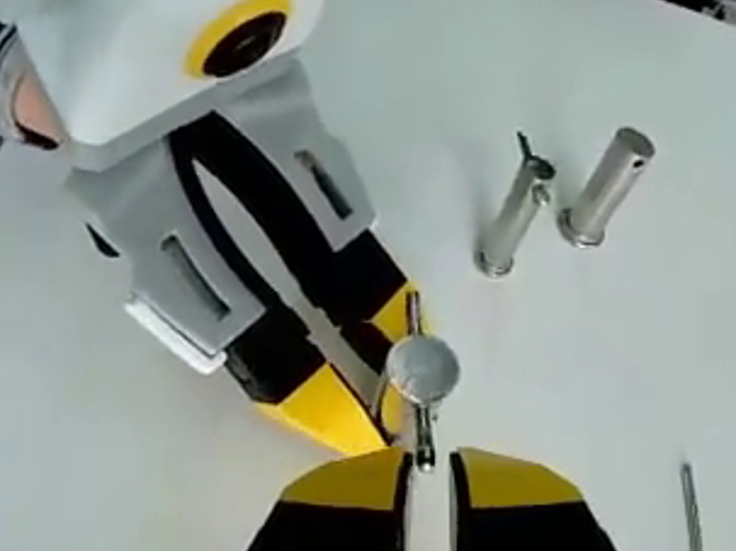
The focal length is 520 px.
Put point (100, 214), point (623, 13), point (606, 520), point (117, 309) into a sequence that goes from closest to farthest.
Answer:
point (100, 214) < point (606, 520) < point (117, 309) < point (623, 13)

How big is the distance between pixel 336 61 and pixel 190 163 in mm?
205

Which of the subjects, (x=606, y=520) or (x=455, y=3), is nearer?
(x=606, y=520)

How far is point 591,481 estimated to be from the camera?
0.592ft

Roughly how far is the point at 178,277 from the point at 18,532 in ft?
0.426

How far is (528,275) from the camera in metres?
0.234

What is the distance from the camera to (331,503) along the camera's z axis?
89 mm

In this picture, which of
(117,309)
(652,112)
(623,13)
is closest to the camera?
(117,309)

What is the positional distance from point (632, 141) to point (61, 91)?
214 mm

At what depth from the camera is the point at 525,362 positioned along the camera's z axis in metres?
0.209

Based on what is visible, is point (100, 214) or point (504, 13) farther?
point (504, 13)

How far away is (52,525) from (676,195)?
0.368 m

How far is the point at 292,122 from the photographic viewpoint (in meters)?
0.157

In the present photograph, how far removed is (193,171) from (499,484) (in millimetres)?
115

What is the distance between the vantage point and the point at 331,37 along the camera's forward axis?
0.330 meters

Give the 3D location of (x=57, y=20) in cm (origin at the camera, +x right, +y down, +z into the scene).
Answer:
(-7.1, -5.4, 8.8)

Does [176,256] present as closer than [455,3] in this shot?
Yes

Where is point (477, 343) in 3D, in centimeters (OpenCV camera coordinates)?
(4.6, 2.9, 21.2)

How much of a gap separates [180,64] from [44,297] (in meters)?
0.158

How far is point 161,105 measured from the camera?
0.359ft

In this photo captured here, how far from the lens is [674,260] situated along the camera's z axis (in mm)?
249

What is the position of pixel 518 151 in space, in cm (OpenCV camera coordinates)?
(8.7, -7.1, 28.1)

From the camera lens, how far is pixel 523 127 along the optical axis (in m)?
0.295
